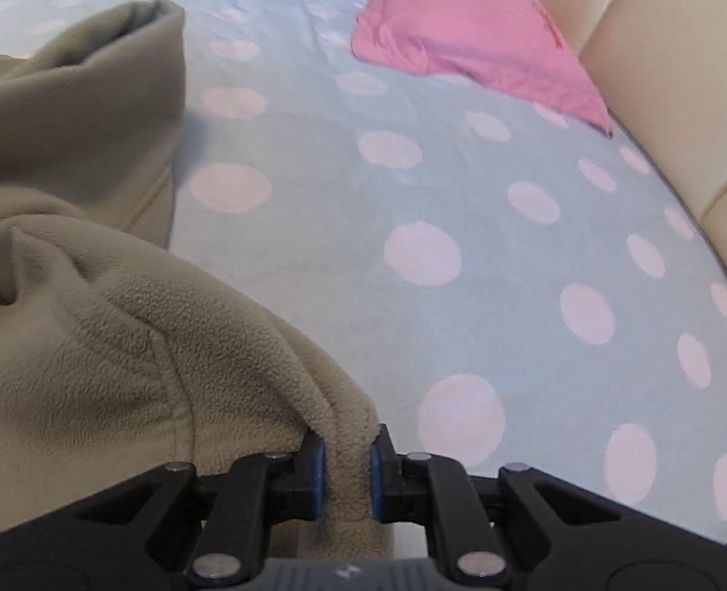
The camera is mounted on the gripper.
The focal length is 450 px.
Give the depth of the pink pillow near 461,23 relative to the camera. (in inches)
Approx. 25.2 inches.
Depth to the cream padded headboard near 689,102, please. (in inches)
Approx. 24.0 inches.
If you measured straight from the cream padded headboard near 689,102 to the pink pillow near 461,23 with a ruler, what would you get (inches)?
Approx. 17.4 inches.
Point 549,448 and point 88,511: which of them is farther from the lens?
Point 549,448.
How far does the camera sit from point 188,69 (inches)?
Approx. 18.9 inches.
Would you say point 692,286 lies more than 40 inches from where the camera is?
No.
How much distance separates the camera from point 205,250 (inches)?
Approx. 12.8 inches.
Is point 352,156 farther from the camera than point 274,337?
Yes.
